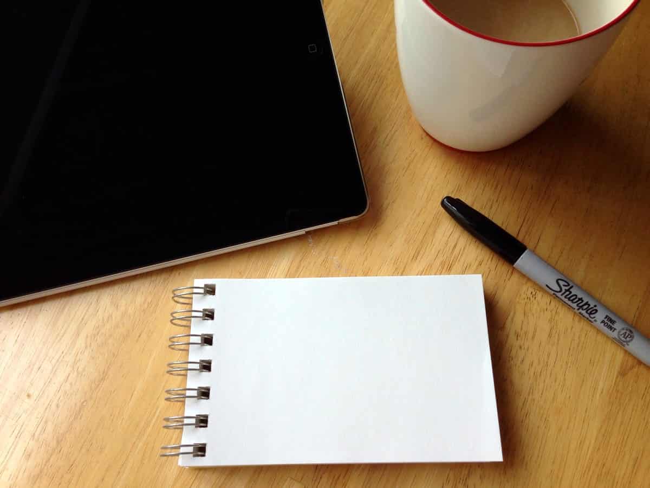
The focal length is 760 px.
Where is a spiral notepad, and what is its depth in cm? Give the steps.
Position in the image: (333, 371)
Opposite edges: (169, 371), (489, 371)
Apparent size = 489 − 169 = 320 px
Real size ≈ 14.3 cm
Depth = focal length × real size / apparent size = 760 × 14.3 / 320 = 34.0 cm
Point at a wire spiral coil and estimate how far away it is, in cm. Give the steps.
Position in the image: (188, 367)
Opposite edges: (184, 454), (192, 286)
Apparent size = √((192 − 184)² + (454 − 286)²) = 168 px
Real size ≈ 7.7 cm
Depth = focal length × real size / apparent size = 760 × 7.7 / 168 = 34.8 cm
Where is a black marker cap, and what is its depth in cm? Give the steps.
Position in the image: (484, 230)
Opposite edges: (442, 198), (520, 256)
Apparent size = √((520 − 442)² + (256 − 198)²) = 97 px
Real size ≈ 4.6 cm
Depth = focal length × real size / apparent size = 760 × 4.6 / 97 = 36.0 cm
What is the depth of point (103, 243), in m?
0.362
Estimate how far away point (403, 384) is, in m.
0.336
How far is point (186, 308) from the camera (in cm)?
36.0
